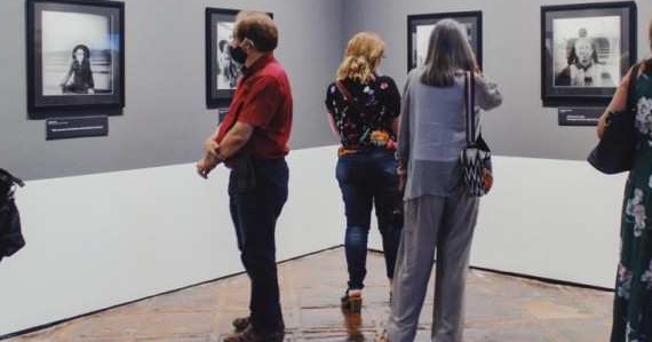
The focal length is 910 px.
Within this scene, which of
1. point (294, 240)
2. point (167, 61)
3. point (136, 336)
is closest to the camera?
point (136, 336)

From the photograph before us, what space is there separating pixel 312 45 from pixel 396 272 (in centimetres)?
369

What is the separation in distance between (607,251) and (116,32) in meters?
4.15

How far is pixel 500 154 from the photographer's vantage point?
25.8ft

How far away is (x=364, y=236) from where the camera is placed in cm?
627

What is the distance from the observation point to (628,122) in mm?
4211

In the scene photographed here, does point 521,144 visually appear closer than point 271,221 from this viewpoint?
No

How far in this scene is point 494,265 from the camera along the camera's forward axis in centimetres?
798

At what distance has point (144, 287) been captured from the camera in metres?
6.98

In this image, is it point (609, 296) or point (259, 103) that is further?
point (609, 296)

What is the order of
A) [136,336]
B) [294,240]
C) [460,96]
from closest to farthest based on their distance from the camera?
[460,96] → [136,336] → [294,240]

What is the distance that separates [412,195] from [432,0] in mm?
3537

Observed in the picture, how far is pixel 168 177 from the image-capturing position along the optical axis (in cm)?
714

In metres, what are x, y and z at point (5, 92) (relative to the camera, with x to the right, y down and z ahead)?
(-2.09, -0.51, 5.92)

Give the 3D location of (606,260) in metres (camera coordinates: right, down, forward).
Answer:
(2.24, 0.71, 7.18)

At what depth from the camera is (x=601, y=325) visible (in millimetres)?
6190

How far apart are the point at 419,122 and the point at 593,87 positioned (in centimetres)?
270

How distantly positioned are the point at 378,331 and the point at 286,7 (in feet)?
11.3

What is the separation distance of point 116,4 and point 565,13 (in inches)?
139

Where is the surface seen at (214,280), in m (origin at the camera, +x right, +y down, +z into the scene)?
(-0.93, 0.92, 7.57)

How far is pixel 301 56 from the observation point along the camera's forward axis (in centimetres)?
846

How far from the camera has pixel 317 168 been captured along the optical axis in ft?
28.5

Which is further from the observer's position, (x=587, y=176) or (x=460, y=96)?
(x=587, y=176)
